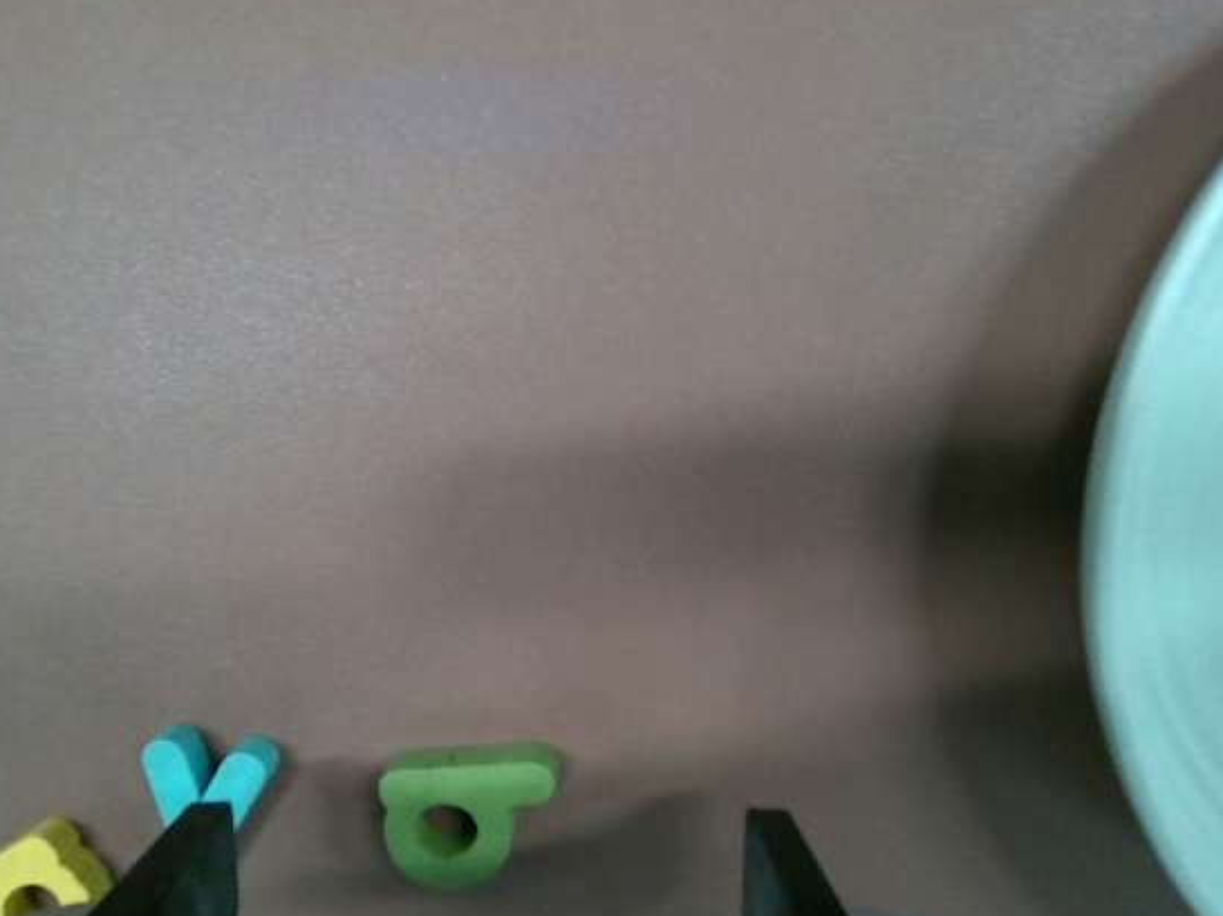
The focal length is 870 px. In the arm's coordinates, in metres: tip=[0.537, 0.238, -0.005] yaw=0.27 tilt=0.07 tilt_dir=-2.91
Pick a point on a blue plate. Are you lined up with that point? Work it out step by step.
Blue plate: pixel (1172, 556)
Where the gripper would land: (497, 829)
Error right in the image ~ 0.115 m
Error up in the image ~ 0.052 m
Image right, in the arm's axes = (cos(yaw), sin(yaw)) = (cos(0.27), sin(0.27)) = (0.964, 0.267)
Image up, in the arm's axes = (-sin(yaw), cos(yaw)) = (-0.267, 0.964)
Move = error right * image right + error up * image up = 0.115 * (0.964, 0.267) + 0.052 * (-0.267, 0.964) = (0.097, 0.081) m
Target = tip + move = (0.537, 0.238) + (0.097, 0.081) = (0.634, 0.319) m
Distance to move = sqrt(0.097**2 + 0.081**2) = 0.126 m
Lined up (within 0.02 m)? 0.126 >= 0.02, so no
